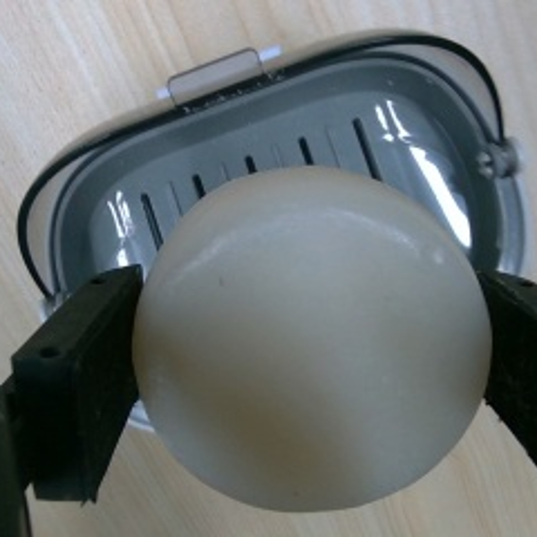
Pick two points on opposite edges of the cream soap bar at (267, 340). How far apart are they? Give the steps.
True size ~ 6.2 cm
Opposite edges: (135, 340), (491, 340)
Apparent size = 491 - 135 = 356 px
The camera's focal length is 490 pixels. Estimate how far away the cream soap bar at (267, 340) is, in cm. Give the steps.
Depth = focal length * true size / apparent size = 490 * 6.2 / 356 = 8.5 cm
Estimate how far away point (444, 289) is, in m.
0.08
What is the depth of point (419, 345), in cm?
8.0
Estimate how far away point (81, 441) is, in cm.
6.8
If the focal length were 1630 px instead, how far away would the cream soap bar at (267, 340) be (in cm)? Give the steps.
Depth = focal length * true size / apparent size = 1630 * 6.2 / 356 = 28.4 cm
